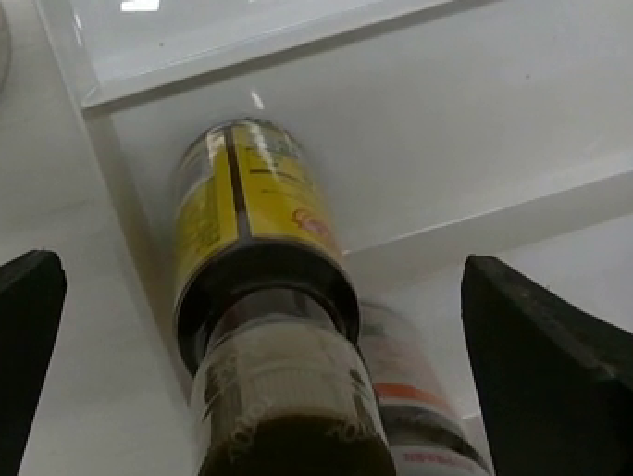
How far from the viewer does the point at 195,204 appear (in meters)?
0.173

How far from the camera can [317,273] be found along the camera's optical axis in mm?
137

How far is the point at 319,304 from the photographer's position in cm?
13.3

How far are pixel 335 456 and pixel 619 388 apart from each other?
0.037m

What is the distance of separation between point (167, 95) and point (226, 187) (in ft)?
0.233

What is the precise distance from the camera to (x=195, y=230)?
15.8 cm

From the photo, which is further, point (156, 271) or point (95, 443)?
point (95, 443)

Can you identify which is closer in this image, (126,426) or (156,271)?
(156,271)

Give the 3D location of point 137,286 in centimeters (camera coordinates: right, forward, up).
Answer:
(-6.2, 25.2, -1.7)

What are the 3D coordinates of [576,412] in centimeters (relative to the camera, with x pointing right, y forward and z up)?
(3.2, 9.4, -2.2)

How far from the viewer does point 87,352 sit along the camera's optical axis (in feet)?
0.847

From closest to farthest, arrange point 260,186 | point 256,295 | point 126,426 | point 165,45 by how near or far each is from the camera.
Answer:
point 256,295
point 260,186
point 165,45
point 126,426

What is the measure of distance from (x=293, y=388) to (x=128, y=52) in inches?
6.00

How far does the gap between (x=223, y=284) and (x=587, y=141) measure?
0.167 m

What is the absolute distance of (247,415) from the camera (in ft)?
0.326

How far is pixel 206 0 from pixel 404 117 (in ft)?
0.245

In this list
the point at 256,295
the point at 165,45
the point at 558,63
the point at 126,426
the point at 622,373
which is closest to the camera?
the point at 622,373

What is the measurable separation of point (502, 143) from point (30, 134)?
0.157 metres

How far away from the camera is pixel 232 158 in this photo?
18.9 cm

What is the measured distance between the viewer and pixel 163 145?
233 mm

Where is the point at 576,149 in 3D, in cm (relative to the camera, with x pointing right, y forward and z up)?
(9.0, 25.4, 3.1)

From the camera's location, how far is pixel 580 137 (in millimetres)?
252
